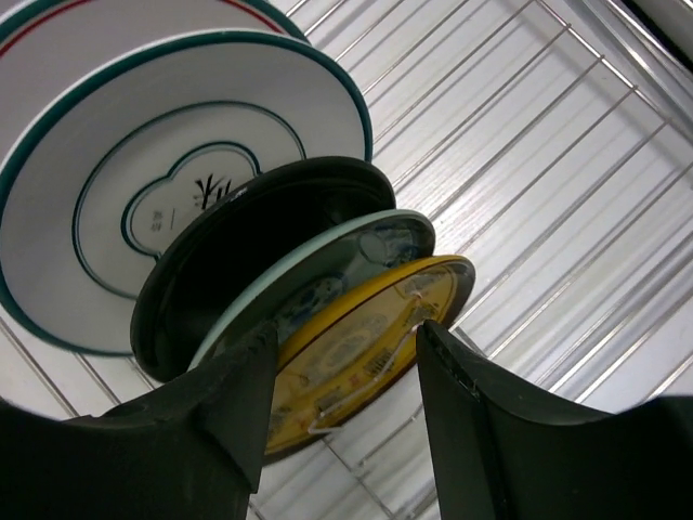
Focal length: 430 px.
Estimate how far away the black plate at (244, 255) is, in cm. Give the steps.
Actual size ~ 12.0 cm
Edges: (131, 340), (359, 161)
Apparent size = sqrt((359 - 131)**2 + (340 - 161)**2) = 290 px
Depth = focal length * actual size / apparent size = 430 * 12.0 / 290 = 17.8 cm
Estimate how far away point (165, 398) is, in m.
0.082
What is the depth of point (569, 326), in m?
0.281
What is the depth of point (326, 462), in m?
0.280
